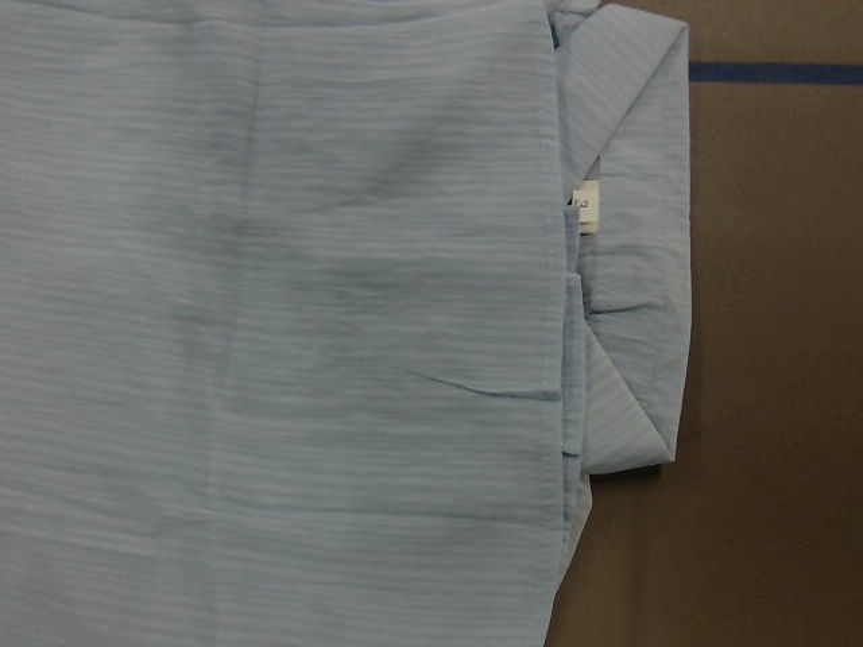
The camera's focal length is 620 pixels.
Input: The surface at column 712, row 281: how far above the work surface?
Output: It's 0.0 cm up.
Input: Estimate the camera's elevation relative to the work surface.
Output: It's 28.3 cm up.
